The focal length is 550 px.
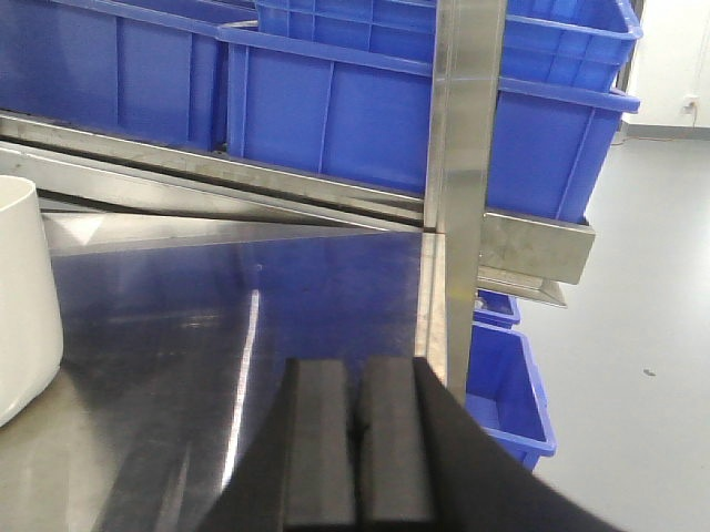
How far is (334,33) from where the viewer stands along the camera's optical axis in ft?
2.004

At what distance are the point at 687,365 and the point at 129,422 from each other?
6.784 ft

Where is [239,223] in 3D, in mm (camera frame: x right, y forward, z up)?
(-136, 644, 29)

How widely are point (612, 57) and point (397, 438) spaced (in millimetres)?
578

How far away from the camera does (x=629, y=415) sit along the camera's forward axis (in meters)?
1.653

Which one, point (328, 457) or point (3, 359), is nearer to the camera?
point (328, 457)

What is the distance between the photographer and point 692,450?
152.0 centimetres

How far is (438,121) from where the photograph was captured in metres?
0.557

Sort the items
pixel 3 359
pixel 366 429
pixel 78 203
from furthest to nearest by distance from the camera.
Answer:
pixel 78 203 → pixel 3 359 → pixel 366 429

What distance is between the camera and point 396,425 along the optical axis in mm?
93

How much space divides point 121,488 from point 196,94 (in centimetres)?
50.7

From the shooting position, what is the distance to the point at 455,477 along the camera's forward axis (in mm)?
75

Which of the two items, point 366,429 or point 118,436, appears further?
point 118,436

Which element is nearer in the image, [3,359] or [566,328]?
[3,359]

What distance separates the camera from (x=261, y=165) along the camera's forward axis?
64.9cm

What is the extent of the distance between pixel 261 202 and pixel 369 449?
0.577 metres

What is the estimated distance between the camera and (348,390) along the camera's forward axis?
0.338 feet

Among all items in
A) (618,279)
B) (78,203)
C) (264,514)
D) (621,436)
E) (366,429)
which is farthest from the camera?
(618,279)

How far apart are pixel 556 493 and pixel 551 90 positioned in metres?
0.576

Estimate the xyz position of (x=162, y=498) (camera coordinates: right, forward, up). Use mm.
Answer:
(-92, 265, -120)

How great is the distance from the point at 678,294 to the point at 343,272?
2319 millimetres

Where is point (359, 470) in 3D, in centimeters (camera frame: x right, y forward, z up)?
(0.1, 8.5, -3.4)

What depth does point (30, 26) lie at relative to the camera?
670mm
